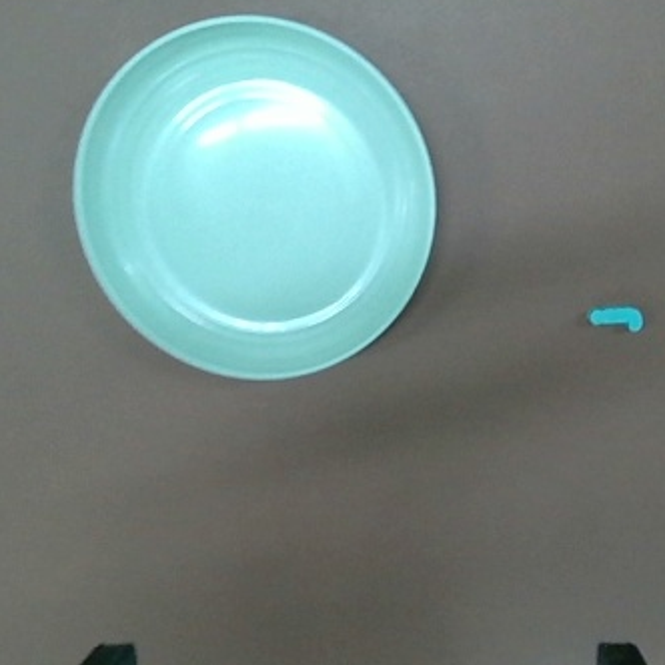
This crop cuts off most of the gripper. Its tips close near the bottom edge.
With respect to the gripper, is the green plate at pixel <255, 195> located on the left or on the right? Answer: left
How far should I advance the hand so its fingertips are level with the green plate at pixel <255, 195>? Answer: 293 millimeters
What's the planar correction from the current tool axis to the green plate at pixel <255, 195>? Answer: left: 84 millimeters, up: 136 millimeters
